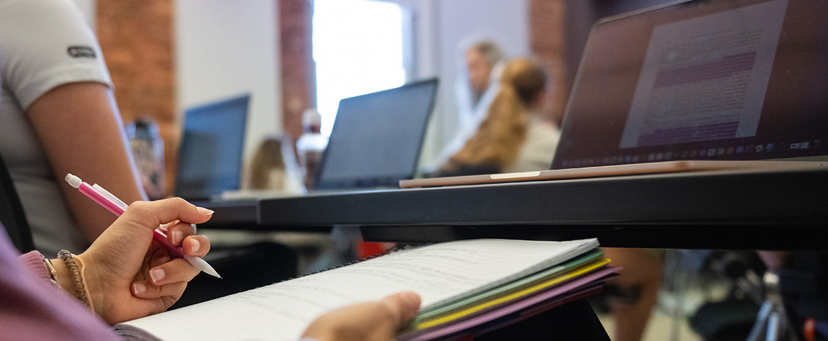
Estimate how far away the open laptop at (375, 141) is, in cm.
139.8
